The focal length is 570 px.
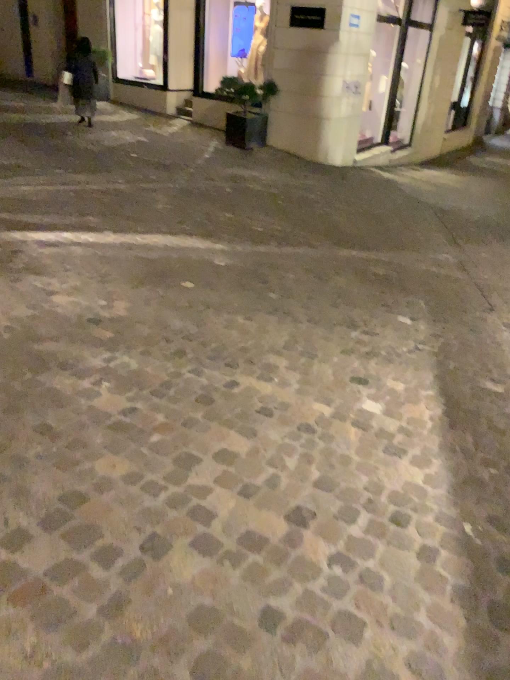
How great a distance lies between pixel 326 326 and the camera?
11.9ft

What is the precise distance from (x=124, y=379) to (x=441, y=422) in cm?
149

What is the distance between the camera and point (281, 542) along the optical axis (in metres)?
1.79

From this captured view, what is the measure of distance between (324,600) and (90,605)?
639 mm

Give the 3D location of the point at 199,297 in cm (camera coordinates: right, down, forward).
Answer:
(-36, -23, 376)

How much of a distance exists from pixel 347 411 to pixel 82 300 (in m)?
1.81

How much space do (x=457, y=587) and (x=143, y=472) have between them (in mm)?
1089

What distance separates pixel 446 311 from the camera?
4.25 m

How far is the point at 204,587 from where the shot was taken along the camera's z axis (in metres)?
1.59

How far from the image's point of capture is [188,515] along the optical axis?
185 centimetres

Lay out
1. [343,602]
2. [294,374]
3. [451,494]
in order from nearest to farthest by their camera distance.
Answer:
[343,602], [451,494], [294,374]

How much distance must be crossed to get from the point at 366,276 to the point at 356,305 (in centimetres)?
81

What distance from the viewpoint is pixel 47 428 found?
87.2 inches

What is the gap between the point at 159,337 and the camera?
122 inches

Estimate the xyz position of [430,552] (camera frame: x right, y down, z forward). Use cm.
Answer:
(57, 71, 182)

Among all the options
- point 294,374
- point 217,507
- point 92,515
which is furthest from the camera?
point 294,374

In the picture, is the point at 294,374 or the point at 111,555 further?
the point at 294,374

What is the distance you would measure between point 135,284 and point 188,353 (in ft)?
3.54

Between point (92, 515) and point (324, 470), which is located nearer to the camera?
point (92, 515)

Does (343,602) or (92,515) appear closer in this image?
(343,602)

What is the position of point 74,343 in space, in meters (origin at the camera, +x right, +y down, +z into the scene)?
(-0.93, 0.05, 2.93)

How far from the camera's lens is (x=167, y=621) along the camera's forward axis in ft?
4.81

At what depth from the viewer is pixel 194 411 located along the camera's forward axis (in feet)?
8.03
